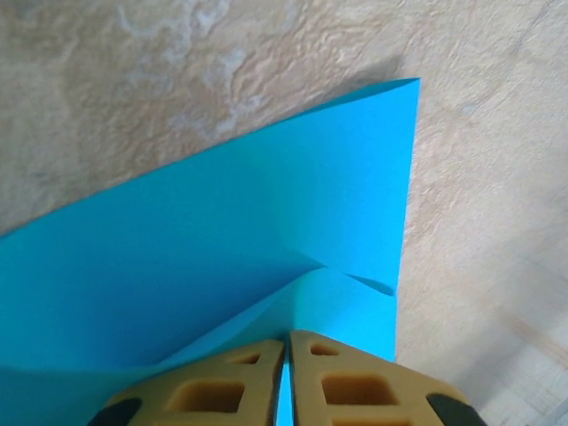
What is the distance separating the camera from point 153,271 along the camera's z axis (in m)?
0.063

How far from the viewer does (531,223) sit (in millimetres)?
152

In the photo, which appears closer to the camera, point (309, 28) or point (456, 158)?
point (309, 28)

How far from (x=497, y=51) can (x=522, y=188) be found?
60 mm

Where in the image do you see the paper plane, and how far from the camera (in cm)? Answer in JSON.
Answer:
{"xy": [259, 214], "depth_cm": 7.0}

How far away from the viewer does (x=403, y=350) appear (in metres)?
0.138

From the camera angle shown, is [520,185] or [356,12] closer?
[356,12]

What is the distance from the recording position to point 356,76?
6.8 cm

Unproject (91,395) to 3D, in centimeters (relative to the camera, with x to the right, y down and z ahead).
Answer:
(-3.2, 3.0, 6.7)

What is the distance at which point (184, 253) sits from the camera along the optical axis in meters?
0.065

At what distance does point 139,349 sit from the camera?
0.069 m

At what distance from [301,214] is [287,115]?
0.020 m

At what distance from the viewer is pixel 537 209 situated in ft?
0.490

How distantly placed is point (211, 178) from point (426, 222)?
0.066m

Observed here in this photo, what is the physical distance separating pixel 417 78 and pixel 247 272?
0.157ft

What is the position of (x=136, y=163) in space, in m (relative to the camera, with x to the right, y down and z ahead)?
(-0.020, -0.007, 0.053)

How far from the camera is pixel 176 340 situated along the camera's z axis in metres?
0.073

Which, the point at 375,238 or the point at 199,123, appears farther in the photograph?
the point at 375,238
